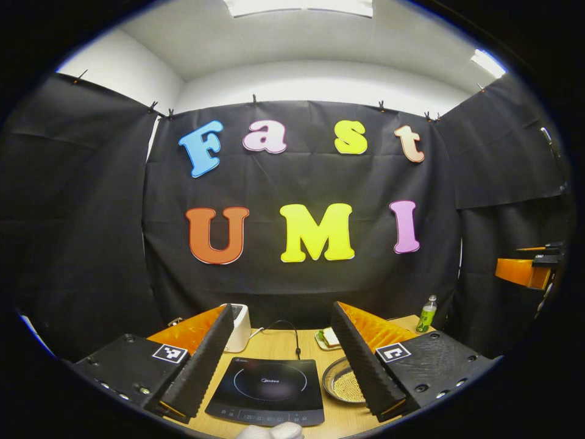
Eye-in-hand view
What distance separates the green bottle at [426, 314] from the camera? about 0.507 meters
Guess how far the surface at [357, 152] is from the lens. about 0.899 meters
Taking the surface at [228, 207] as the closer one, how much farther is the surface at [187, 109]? about 0.148 meters
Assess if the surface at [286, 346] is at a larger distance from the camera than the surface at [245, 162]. no
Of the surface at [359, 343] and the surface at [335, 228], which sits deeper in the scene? the surface at [335, 228]
